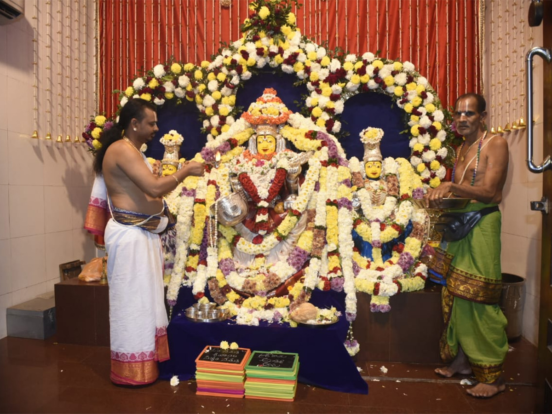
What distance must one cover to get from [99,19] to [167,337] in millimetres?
4791

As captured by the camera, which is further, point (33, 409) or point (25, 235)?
point (25, 235)

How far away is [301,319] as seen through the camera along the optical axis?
3.54 meters

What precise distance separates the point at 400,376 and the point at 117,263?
8.17 feet

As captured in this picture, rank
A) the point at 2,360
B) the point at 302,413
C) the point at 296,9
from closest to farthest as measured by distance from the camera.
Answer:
the point at 302,413 → the point at 2,360 → the point at 296,9

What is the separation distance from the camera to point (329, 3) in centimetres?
566

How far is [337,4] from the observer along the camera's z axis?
563 centimetres

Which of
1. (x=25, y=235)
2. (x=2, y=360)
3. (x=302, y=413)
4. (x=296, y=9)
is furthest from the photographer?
(x=296, y=9)

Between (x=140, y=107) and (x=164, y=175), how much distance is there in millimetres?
1946

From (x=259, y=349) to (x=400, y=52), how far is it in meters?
4.21

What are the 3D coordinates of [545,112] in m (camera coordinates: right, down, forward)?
(1.42, -0.50, 2.22)

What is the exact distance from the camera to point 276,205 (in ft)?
14.8

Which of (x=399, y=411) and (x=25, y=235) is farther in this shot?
(x=25, y=235)

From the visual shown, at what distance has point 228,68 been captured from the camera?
519 centimetres

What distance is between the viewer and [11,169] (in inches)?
176

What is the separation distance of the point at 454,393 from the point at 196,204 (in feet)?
9.59

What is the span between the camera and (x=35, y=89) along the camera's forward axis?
487 cm

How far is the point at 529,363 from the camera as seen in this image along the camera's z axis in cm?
375

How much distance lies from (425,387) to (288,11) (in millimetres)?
4219

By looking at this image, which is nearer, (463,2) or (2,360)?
(2,360)

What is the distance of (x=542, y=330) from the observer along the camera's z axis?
2221 mm

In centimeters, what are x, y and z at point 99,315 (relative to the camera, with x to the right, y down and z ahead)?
(-177, 109, 421)

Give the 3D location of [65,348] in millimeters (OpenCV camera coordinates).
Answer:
(-2065, 1392, 4125)
